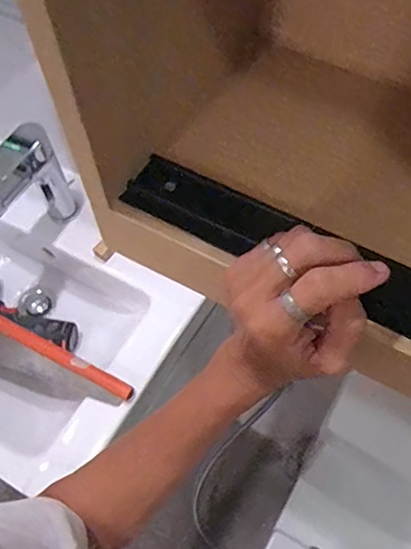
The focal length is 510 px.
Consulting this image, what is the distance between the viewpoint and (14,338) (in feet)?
2.371

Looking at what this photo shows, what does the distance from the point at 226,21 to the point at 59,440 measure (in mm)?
539

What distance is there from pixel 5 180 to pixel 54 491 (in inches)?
17.00

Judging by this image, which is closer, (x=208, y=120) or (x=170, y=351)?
(x=208, y=120)

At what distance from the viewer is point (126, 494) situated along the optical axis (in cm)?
40.2

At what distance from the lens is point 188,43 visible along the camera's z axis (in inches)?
13.78

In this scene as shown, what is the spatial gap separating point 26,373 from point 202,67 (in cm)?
52.1

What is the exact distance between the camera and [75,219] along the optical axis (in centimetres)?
81.9

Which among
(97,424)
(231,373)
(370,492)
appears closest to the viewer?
(231,373)

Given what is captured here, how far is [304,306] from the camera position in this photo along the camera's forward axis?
26.3 centimetres

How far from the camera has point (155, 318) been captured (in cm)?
73.7

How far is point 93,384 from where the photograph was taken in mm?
669

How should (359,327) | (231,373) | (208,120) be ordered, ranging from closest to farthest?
(359,327) < (231,373) < (208,120)

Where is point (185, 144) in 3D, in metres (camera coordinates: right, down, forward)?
(-0.014, -0.094, 0.395)

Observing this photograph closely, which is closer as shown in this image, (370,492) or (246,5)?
(246,5)

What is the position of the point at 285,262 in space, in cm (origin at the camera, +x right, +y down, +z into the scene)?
(4.4, -0.6, 27.8)

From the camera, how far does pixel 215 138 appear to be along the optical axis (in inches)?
15.82

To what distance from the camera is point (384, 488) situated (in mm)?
922

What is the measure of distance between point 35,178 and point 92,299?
0.762ft

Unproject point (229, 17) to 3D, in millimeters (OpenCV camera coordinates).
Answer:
(17, -166, 354)

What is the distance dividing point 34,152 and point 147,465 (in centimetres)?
46.8

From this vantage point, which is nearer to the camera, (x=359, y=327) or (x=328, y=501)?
(x=359, y=327)

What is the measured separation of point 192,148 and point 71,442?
0.451m
